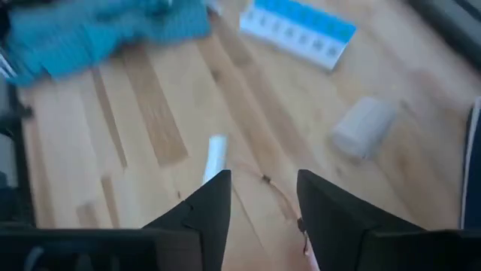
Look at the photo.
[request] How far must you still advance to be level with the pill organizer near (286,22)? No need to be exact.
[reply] Roughly 37 cm.
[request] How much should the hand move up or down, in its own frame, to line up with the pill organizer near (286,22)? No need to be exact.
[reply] 9 cm up.
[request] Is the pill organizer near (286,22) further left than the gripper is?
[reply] No
